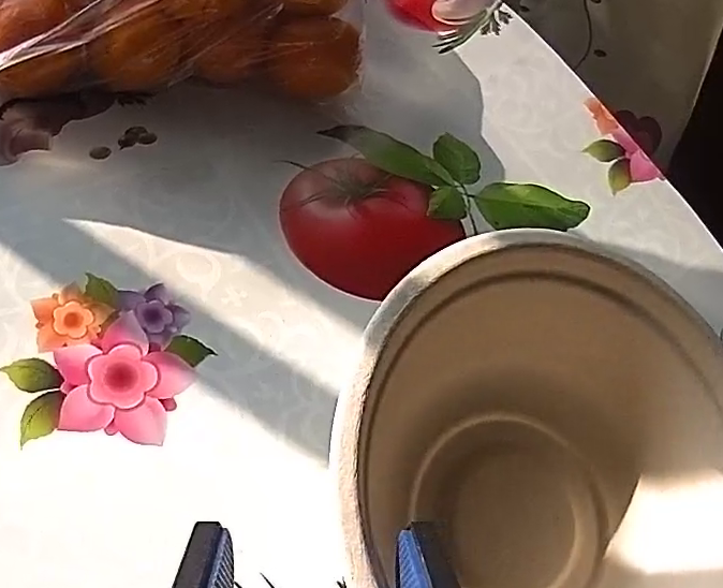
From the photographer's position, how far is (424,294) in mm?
150

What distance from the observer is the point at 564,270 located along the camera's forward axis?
163 mm

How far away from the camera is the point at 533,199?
27.0cm

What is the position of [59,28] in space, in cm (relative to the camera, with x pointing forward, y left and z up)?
(20.7, 10.5, 9.9)

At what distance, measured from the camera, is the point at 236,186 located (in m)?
0.228

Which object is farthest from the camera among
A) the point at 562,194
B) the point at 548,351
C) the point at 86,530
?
the point at 562,194

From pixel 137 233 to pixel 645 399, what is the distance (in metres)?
0.162

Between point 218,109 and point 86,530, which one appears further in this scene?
point 218,109

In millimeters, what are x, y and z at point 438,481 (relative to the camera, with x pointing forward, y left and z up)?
(168, -21, -49)

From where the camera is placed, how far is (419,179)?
0.257 metres

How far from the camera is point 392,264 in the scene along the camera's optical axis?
226mm

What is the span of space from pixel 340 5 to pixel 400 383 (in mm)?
167

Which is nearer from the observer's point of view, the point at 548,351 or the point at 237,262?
the point at 548,351

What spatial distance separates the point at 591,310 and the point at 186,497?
117mm

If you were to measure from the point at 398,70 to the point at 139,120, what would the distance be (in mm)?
123

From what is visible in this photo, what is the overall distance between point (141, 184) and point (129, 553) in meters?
0.126

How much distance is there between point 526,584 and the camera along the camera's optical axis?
0.534ft

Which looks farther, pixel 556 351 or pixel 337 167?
pixel 337 167

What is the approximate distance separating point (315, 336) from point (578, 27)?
0.332m

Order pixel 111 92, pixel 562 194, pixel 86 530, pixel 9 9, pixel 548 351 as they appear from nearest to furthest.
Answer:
pixel 86 530 → pixel 548 351 → pixel 9 9 → pixel 111 92 → pixel 562 194

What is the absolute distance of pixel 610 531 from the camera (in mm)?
168

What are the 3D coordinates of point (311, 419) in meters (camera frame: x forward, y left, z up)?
(0.184, 0.014, -0.035)

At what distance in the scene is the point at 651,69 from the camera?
0.421m
